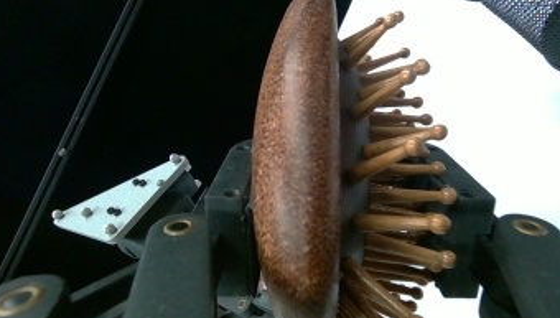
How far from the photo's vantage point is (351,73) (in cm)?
8.7

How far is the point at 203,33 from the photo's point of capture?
3.992 feet

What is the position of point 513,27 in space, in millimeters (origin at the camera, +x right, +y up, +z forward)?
(142, 80, 204)

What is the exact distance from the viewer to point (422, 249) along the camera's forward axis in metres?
0.075

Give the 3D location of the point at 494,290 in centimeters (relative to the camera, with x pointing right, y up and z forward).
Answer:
(4.1, -2.5, 6.7)

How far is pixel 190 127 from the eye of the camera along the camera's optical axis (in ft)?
4.119

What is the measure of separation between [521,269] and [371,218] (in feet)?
0.093

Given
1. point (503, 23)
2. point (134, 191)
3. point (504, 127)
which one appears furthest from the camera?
point (503, 23)

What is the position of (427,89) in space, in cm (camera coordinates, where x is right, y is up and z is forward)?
(14.6, 6.8, 34.1)

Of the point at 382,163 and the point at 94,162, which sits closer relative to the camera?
the point at 382,163

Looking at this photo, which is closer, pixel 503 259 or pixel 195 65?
pixel 503 259

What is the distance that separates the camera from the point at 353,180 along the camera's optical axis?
76 mm

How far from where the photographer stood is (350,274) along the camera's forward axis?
76mm

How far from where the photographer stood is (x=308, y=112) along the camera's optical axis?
2.51 inches

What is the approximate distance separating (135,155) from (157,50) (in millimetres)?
347

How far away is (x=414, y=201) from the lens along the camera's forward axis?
3.19 inches

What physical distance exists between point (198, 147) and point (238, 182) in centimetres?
122.7

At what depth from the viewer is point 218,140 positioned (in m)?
1.306

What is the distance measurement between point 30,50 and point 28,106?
15.7 centimetres

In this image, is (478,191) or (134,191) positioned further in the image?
(134,191)

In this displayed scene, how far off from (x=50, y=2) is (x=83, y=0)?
82 mm

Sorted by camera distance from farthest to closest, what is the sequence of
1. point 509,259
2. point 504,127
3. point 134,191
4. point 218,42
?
1. point 218,42
2. point 504,127
3. point 134,191
4. point 509,259

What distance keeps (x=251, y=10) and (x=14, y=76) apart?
74.4cm
